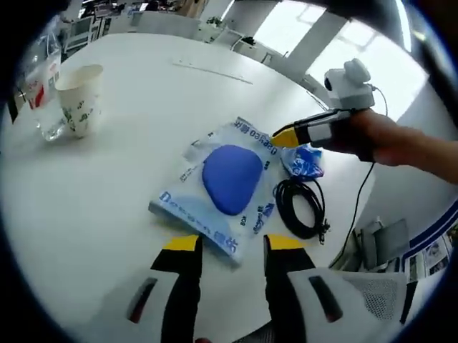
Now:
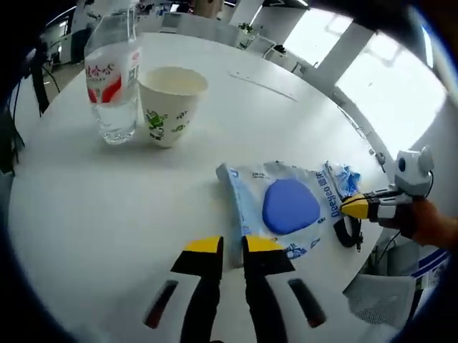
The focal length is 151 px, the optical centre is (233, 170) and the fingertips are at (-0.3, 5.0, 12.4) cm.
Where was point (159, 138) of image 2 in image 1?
[74, 130]
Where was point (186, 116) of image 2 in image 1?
[85, 105]
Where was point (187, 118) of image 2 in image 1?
[88, 107]
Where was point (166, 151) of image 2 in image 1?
[82, 140]
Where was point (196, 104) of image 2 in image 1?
[90, 93]
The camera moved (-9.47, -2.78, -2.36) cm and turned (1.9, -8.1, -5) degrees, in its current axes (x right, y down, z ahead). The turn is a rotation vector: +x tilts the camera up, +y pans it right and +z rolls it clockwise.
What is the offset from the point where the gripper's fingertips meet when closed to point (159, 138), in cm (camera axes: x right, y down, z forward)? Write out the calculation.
Match in image 1: (74, 130)
Lens distortion: too large to triangulate
Depth ≈ 15.5 cm
Right of the camera ≈ -8.4 cm
Down from the camera ≈ -3.6 cm
From the fingertips = (right, down, depth) - fingertips = (-8.4, -3.6, 15.5) - (-0.3, 5.0, 12.4) = (-8.1, -8.6, 3.1) cm
Between the fingers? no
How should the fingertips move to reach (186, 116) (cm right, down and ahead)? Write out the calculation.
Match in image 1: (85, 105)
Lens distortion: too large to triangulate
Depth ≈ 13.9 cm
Right of the camera ≈ -4.7 cm
Down from the camera ≈ -5.5 cm
From the fingertips = (right, down, depth) - fingertips = (-4.7, -5.5, 13.9) - (-0.3, 5.0, 12.4) = (-4.4, -10.5, 1.5) cm
Between the fingers? no
